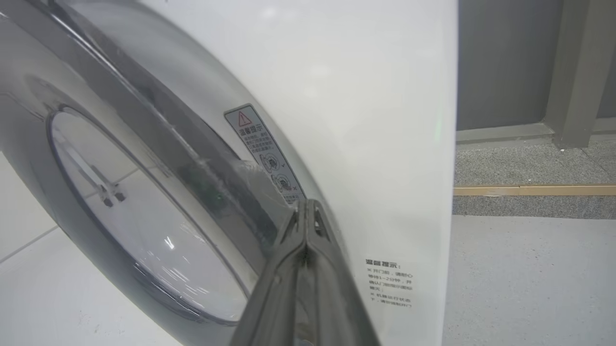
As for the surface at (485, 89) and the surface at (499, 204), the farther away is the surface at (485, 89).
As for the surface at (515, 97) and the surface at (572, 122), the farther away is the surface at (515, 97).
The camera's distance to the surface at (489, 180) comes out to 81.8 cm.
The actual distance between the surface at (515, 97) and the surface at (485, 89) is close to 11.6 cm.
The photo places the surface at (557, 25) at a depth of 75.1 cm.
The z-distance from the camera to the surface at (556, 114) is 84.0 cm.
